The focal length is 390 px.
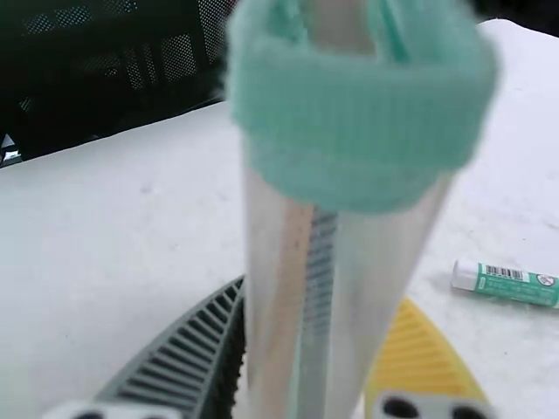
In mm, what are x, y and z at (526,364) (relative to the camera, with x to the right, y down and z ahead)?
(149, 93, 239)

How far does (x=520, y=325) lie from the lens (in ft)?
0.847

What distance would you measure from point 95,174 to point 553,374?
43.0 cm

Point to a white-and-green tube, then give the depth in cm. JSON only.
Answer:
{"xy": [505, 285], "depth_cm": 26.2}

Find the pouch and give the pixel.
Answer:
(358,147)

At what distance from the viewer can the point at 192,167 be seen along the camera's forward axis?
1.376 feet

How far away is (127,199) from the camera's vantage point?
0.387 metres

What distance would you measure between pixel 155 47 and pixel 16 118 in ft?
0.757

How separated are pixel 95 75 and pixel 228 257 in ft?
1.342

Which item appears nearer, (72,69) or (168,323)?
(168,323)

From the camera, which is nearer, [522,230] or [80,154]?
[522,230]

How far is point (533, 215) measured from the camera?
1.090 ft

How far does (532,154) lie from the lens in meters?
0.394

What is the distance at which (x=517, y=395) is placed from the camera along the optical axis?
0.226 m

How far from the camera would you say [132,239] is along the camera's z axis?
0.346 meters

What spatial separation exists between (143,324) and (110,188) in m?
0.176

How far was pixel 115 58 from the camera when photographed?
1.853 ft

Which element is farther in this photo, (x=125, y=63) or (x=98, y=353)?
(x=125, y=63)

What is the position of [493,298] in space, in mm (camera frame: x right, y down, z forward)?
(147, 61, 273)
